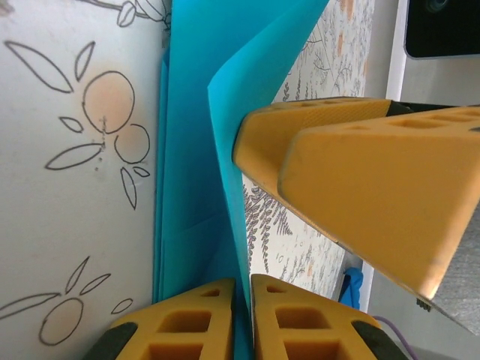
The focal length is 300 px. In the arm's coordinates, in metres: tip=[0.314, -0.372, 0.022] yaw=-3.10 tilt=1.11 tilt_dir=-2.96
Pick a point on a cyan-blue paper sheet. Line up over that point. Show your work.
Cyan-blue paper sheet: pixel (235, 49)
Spot straight below the gripper: (204, 277)
Gap right in the picture: about 0.012 m
Gap up in the picture: about 0.072 m
Picture right, in the arm's axes = (cos(yaw), sin(yaw)) = (cos(-3.10), sin(-3.10)) = (-0.999, -0.042)
Picture up, in the arm's axes = (-sin(yaw), cos(yaw)) = (0.042, -0.999)
Move = gap right * picture right + gap up * picture up = 0.012 * (-0.999, -0.042) + 0.072 * (0.042, -0.999) = (-0.009, -0.072) m
Target = tip + move = (0.314, -0.372) + (-0.009, -0.072) = (0.305, -0.444) m
Length of the move = sqrt((-0.009)^2 + (-0.072)^2) = 0.073 m
Lined up to begin with (within 0.02 m)? 0.073 >= 0.02, so no
